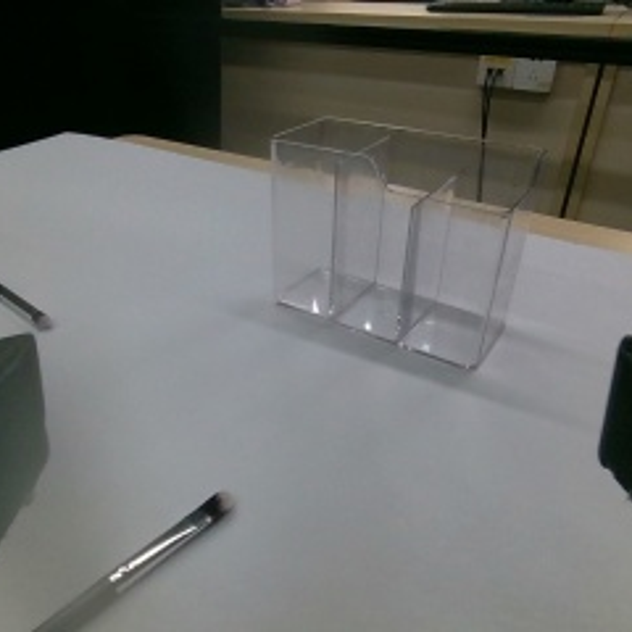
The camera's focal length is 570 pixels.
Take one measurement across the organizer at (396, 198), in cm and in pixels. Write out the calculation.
Actual span: about 11.4 cm
Edge pixels: (365, 333), (412, 130)
Apparent span = sqrt((412 - 365)^2 + (333 - 130)^2) = 208 px
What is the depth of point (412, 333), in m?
0.301
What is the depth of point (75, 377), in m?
0.290
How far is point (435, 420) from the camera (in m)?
0.260
